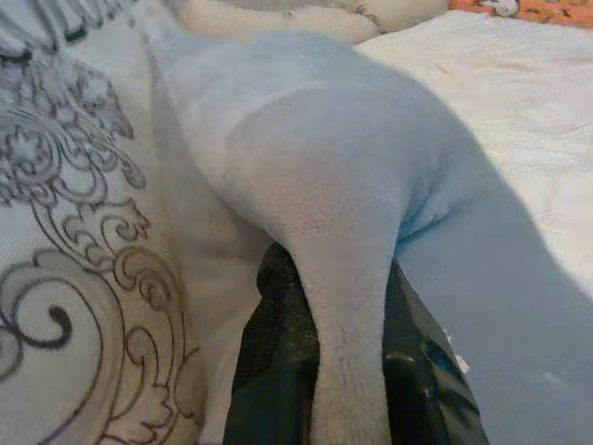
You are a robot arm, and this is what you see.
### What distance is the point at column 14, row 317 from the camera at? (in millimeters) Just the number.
122

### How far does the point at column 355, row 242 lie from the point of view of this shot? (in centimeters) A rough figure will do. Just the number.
7

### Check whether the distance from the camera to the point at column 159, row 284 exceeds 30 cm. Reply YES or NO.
NO

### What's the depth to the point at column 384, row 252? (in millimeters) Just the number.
68

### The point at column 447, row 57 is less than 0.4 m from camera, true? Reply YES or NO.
NO

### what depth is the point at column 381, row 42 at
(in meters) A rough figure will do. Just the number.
0.92

